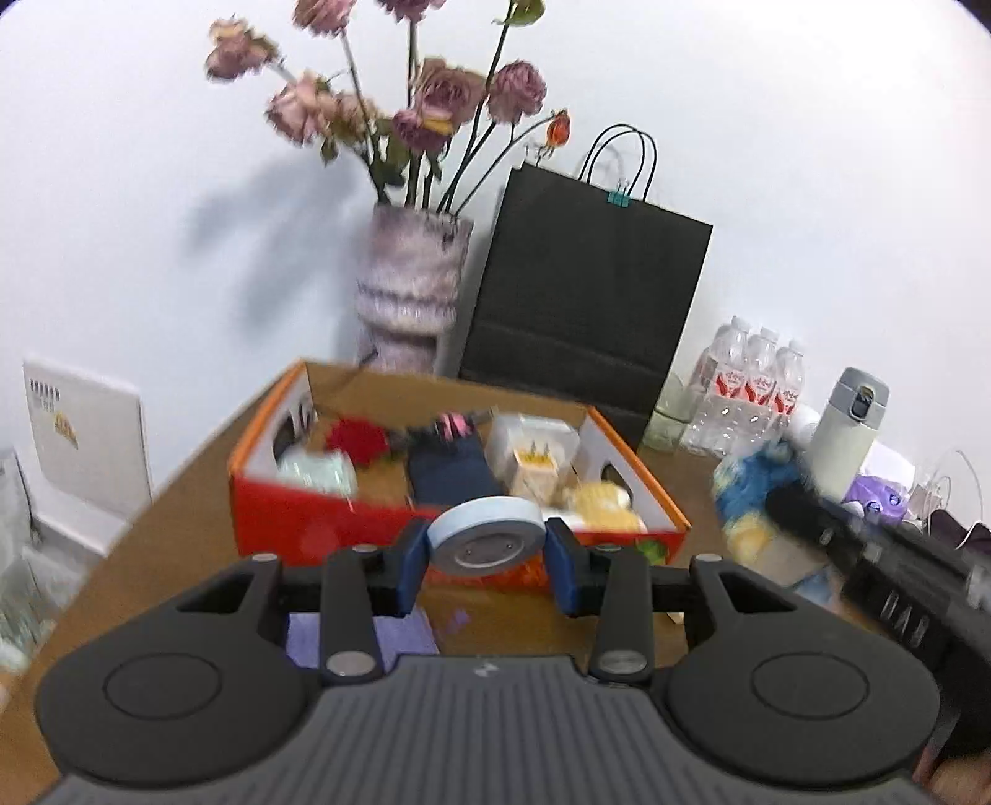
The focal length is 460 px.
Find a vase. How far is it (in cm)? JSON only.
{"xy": [410, 278], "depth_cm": 50.0}
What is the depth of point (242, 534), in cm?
25.6
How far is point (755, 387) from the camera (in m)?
0.634
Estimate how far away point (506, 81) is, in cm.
36.7
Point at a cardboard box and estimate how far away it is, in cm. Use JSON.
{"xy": [297, 524], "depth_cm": 25.6}
